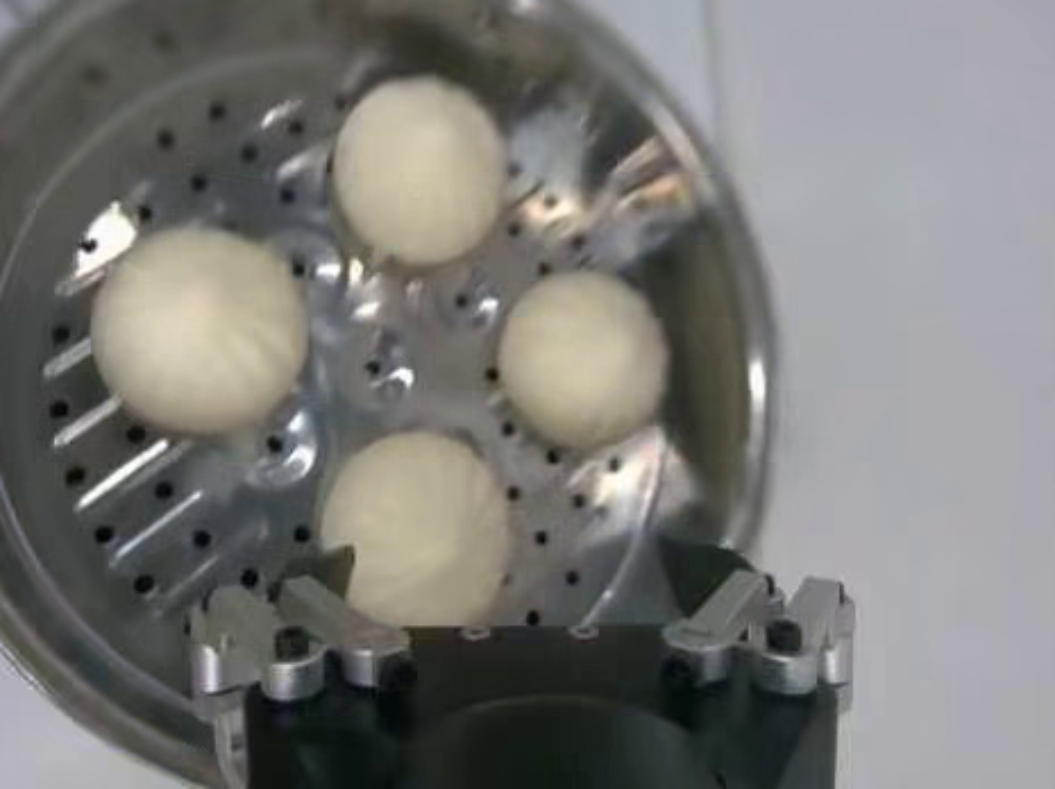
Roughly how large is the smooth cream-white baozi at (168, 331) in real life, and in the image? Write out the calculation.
Real size: about 7.4 cm
Endpoints: (91, 331), (307, 331)
Size in the image = 307 - 91 = 216 px
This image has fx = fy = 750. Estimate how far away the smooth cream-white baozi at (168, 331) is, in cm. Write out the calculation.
Distance = focal length * real size / size in the image = 750 * 7.4 / 216 = 25.7 cm
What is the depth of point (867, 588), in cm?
49.2
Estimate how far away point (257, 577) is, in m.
0.289
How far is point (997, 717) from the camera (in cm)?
51.4
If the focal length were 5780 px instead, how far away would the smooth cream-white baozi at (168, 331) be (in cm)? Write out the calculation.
Distance = focal length * real size / size in the image = 5780 * 7.4 / 216 = 198.0 cm
